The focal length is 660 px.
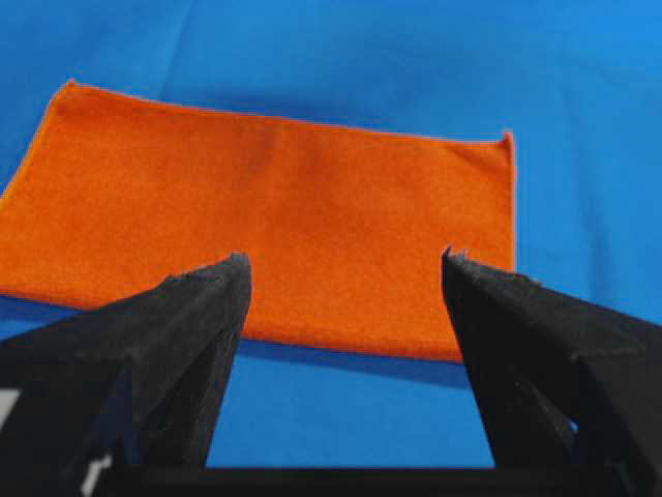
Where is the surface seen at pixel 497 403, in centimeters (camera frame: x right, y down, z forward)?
(3.6, 3.2, 13.1)

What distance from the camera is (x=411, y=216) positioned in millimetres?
385

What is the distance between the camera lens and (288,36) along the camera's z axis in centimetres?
47.2

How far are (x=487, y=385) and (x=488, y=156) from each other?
30.0cm

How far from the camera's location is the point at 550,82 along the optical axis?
455 mm

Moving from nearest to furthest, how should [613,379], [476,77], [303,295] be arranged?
[613,379]
[303,295]
[476,77]

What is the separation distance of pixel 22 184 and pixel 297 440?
0.225m

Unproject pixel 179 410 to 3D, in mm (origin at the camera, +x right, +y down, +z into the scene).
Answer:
(-26, 31, 124)

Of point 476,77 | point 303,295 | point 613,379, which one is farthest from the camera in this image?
point 476,77

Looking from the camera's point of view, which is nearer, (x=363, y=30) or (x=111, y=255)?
(x=111, y=255)

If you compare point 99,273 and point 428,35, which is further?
point 428,35

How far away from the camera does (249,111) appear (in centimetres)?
43.2

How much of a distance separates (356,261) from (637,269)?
0.531ft

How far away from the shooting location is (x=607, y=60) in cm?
47.0

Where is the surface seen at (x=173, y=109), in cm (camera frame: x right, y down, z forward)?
(-9.5, -8.8, 42.8)

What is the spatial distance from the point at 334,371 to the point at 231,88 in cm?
21.1

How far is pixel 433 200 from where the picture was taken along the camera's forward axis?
392 mm

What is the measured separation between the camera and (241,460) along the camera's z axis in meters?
0.313

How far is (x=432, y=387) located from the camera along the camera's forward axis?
1.095 ft

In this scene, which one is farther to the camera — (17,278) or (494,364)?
(17,278)

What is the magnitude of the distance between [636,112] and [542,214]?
11.8cm

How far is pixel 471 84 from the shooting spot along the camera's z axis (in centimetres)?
45.2

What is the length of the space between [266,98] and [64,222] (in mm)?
152
